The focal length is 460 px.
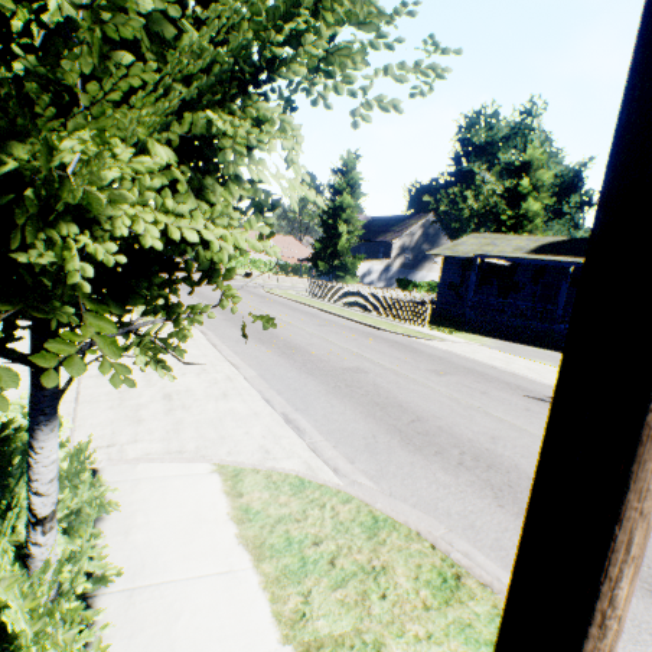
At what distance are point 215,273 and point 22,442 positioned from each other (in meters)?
3.01

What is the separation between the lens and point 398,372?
12819mm

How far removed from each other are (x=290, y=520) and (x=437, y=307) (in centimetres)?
3235

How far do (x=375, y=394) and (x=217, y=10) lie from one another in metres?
9.14

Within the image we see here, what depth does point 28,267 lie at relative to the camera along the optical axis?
5.38ft

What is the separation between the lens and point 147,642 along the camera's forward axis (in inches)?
113

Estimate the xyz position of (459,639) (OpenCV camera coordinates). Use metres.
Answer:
(0.97, 2.30, 3.32)

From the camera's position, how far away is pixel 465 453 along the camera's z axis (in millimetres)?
7327

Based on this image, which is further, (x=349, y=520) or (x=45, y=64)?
(x=349, y=520)

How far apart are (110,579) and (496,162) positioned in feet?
245

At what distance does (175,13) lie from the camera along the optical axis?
1.28 m

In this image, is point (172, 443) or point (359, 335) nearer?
point (172, 443)

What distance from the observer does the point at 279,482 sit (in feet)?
17.4

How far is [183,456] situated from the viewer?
569 cm

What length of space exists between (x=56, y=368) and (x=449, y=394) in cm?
980

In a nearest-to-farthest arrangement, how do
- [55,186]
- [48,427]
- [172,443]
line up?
1. [55,186]
2. [48,427]
3. [172,443]

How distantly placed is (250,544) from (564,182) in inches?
3164

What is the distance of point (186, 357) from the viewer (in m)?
10.9

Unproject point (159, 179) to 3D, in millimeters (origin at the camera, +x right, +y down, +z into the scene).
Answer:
(-641, -556, 1768)

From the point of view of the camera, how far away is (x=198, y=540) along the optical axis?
400 centimetres

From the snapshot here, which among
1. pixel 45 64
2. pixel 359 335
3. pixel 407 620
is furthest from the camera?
pixel 359 335

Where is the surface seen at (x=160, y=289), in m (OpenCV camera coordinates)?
(-0.97, -0.21, 2.65)

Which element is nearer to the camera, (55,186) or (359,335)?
(55,186)
